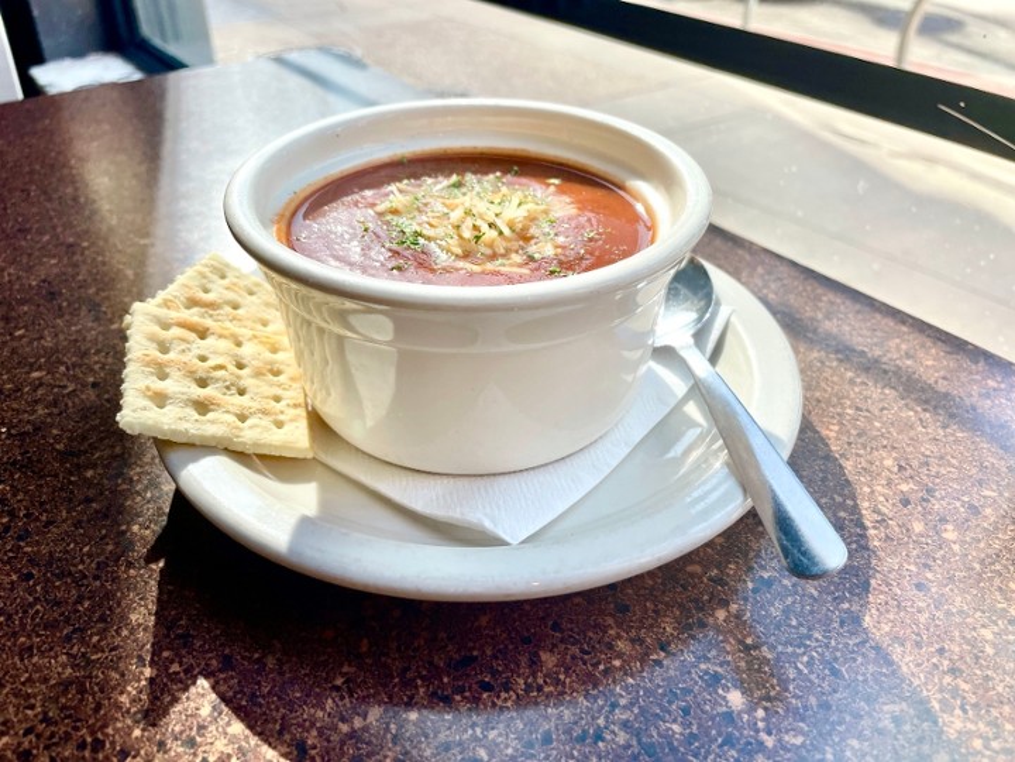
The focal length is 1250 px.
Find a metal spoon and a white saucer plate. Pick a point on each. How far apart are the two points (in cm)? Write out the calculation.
Metal spoon: at (749, 438), depth: about 30.6 cm
White saucer plate: at (546, 560), depth: about 28.0 cm
Offset in the image plane: about 5.7 cm
Depth offset = 30.6 - 28.0 = 2.6 cm
Total distance = sqrt(offset in the image plane^2 + depth offset^2) = sqrt(5.7^2 + 2.6^2) = 6.3 cm
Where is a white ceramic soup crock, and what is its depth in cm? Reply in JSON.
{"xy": [470, 336], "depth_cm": 29.1}
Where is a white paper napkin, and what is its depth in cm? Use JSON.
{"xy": [529, 486], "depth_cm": 31.6}
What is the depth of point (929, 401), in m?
0.370
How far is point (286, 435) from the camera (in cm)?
31.9
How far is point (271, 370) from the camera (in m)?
0.343
